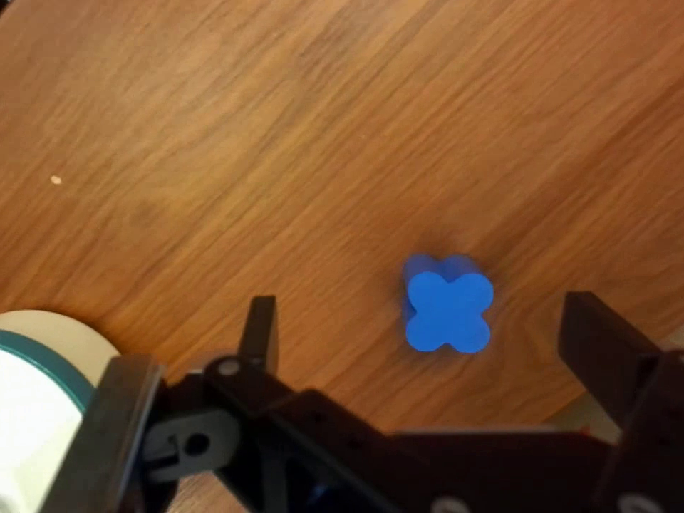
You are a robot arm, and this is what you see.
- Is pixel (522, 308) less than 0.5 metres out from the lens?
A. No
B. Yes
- B
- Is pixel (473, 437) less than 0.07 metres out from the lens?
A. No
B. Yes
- A
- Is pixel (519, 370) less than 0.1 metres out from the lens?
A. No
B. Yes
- A
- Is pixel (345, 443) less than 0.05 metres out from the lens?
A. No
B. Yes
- A
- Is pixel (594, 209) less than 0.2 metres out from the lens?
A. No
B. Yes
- A
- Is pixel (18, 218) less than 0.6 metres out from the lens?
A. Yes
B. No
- A
